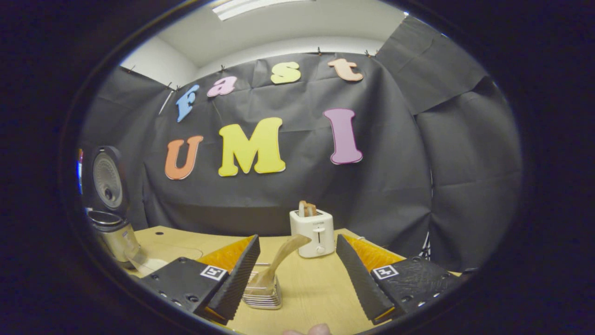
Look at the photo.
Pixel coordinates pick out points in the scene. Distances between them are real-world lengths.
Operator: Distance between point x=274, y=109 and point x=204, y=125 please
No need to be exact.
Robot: The distance is about 0.46 meters.
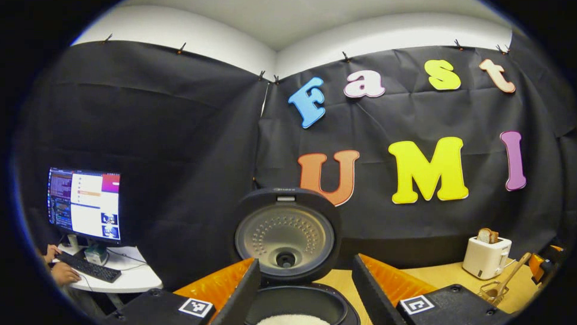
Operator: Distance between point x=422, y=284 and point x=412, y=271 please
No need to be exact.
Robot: The distance is about 0.78 meters.
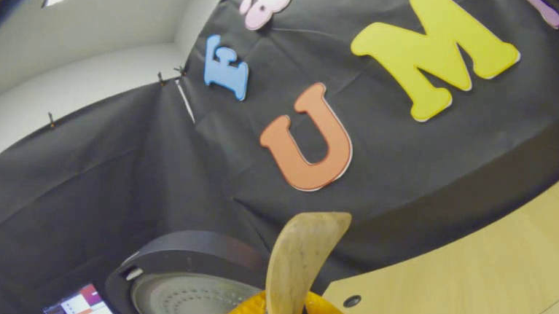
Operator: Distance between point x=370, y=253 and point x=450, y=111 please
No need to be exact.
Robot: The distance is about 0.57 meters.
